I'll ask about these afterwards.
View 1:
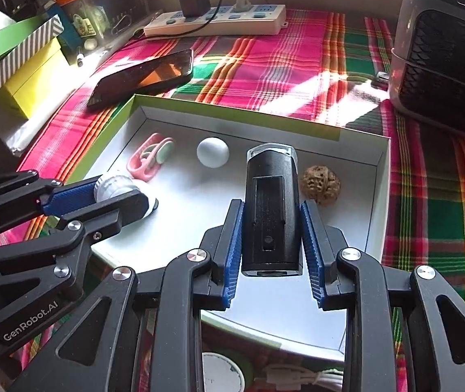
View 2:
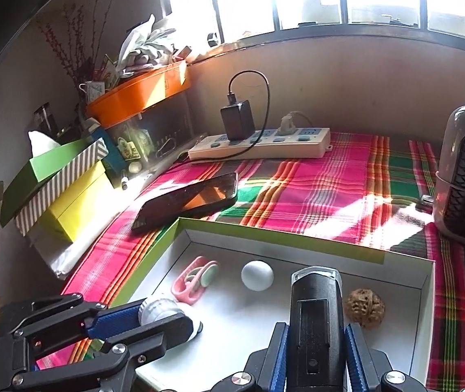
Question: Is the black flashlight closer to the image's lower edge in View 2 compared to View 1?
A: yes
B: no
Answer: A

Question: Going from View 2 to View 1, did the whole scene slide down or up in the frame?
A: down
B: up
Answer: B

